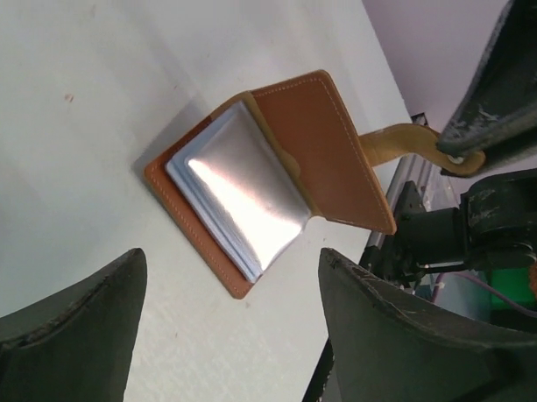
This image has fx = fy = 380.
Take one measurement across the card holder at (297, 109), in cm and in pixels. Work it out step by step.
True size ≈ 10.5 cm
Opposite edges: (254, 90), (357, 226)
Apparent size = sqrt((357 - 254)^2 + (226 - 90)^2) = 171 px
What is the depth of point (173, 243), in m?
0.215
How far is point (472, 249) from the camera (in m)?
0.389
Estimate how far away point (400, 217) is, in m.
0.457
